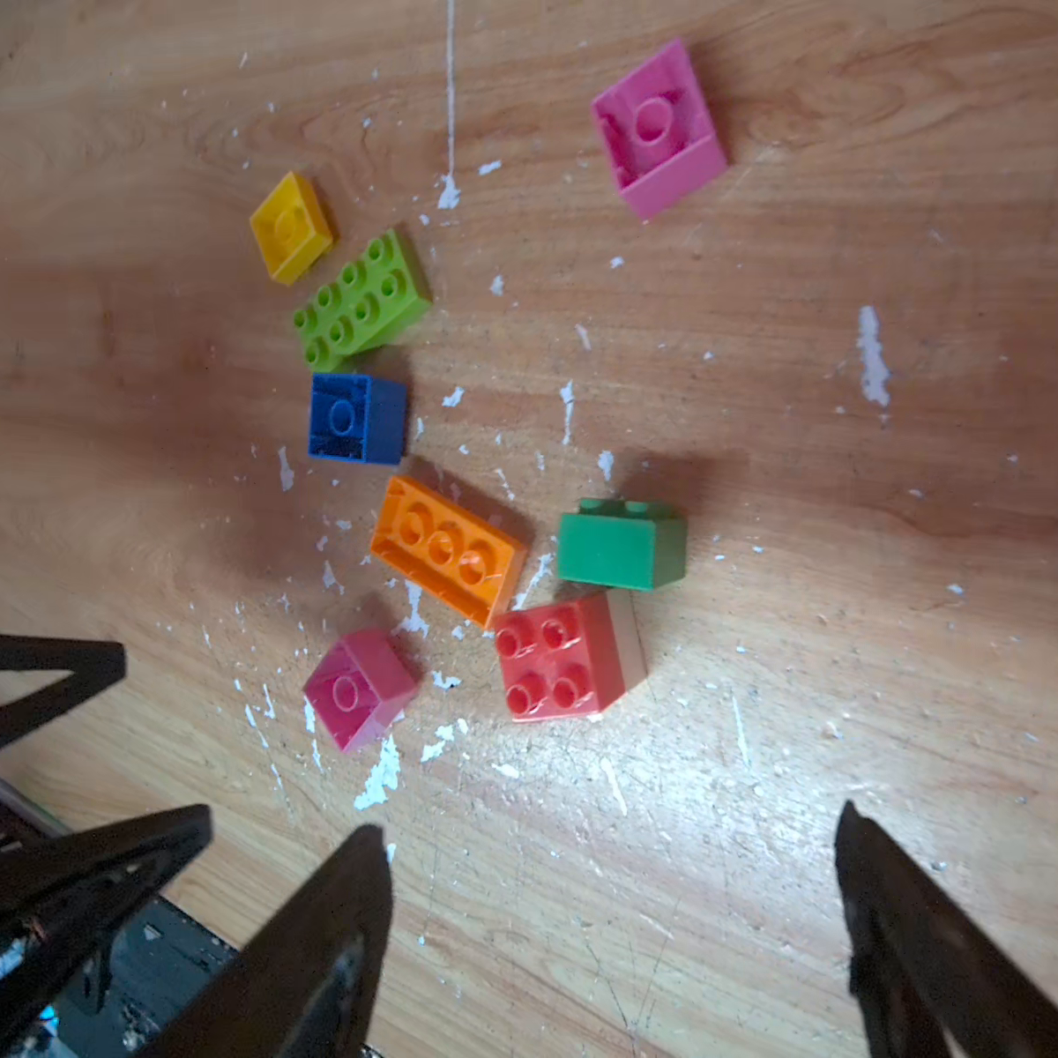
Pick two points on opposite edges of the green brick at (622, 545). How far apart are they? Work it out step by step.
Actual size ≈ 2.5 cm
Endpoints: (619, 588), (626, 501)
Size in the image = √((626 - 619)² + (588 - 501)²) = 87 px
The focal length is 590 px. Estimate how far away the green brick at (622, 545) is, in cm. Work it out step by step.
Depth = focal length · actual size / size in the image = 590 · 2.5 / 87 = 17.0 cm
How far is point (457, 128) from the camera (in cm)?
23.8
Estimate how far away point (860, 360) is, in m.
0.178
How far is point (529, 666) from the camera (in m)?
0.182
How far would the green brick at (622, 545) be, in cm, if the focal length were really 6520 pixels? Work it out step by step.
Depth = focal length · actual size / size in the image = 6520 · 2.5 / 87 = 187.4 cm
